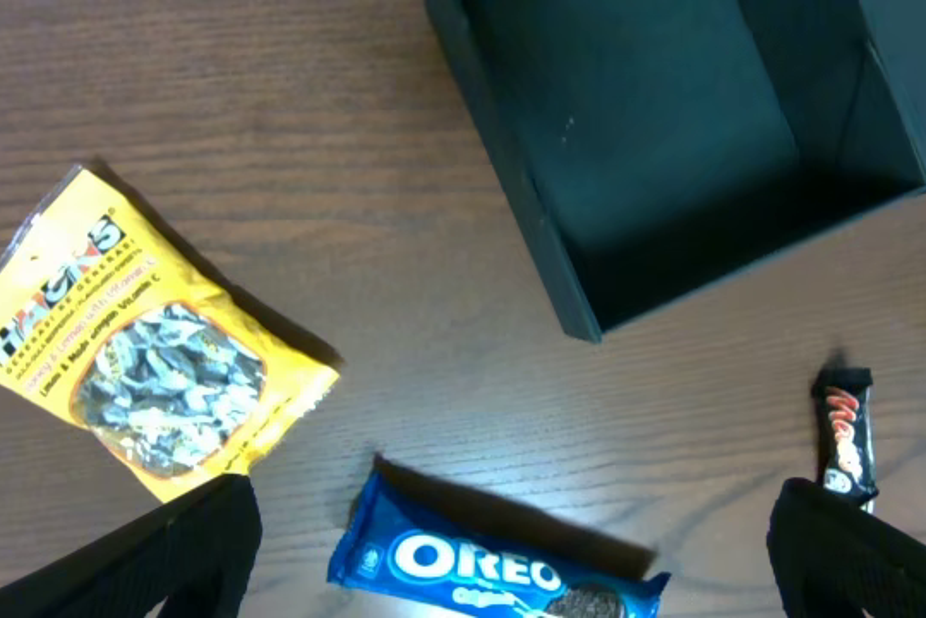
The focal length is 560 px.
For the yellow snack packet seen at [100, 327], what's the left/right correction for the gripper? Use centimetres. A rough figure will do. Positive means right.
-20

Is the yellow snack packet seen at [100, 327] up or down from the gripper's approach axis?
down

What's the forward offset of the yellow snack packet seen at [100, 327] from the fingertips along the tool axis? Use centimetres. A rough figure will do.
17

